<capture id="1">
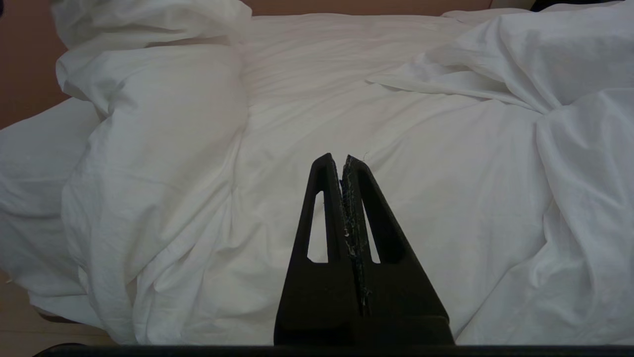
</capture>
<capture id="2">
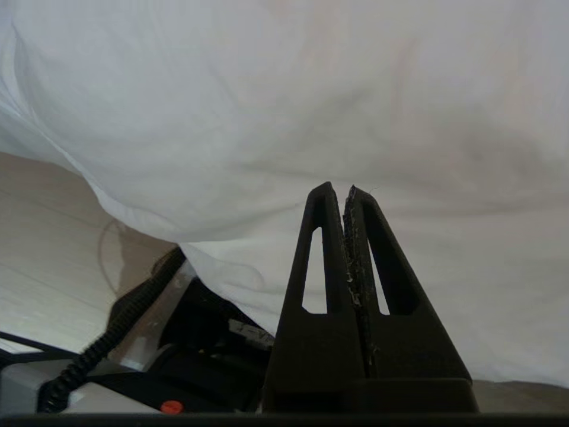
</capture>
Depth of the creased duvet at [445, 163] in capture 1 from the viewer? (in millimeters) Seen from the camera, the creased duvet at [445, 163] in capture 1 lies at a depth of 397mm.
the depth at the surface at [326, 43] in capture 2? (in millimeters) In camera coordinates, the surface at [326, 43] in capture 2 has a depth of 196mm.
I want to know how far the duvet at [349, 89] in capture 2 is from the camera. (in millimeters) The z-distance from the camera to the duvet at [349, 89] in capture 2 is 207mm.
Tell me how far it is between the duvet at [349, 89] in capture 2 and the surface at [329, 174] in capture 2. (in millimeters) A straight line from the duvet at [349, 89] in capture 2 to the surface at [329, 174] in capture 2 would be 57mm long.
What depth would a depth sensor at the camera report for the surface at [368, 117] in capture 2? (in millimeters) The camera sees the surface at [368, 117] in capture 2 at a depth of 216mm.
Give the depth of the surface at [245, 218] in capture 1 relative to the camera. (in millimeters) From where the picture was taken, the surface at [245, 218] in capture 1 is about 377mm away.
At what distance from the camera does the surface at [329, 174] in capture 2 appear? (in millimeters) The distance between the lens and the surface at [329, 174] in capture 2 is 245mm.
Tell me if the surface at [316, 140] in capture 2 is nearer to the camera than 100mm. No.
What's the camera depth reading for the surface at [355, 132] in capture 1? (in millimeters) From the lens, the surface at [355, 132] in capture 1 is about 428mm away.
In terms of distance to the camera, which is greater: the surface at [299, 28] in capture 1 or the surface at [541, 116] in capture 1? Depth comparison of the surface at [299, 28] in capture 1 and the surface at [541, 116] in capture 1: the farther is the surface at [299, 28] in capture 1.
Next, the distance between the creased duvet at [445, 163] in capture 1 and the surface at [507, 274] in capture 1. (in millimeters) The Euclidean distance from the creased duvet at [445, 163] in capture 1 to the surface at [507, 274] in capture 1 measures 144mm.
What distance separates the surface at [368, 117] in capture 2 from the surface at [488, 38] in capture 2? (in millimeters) A straight line from the surface at [368, 117] in capture 2 to the surface at [488, 38] in capture 2 would be 71mm long.
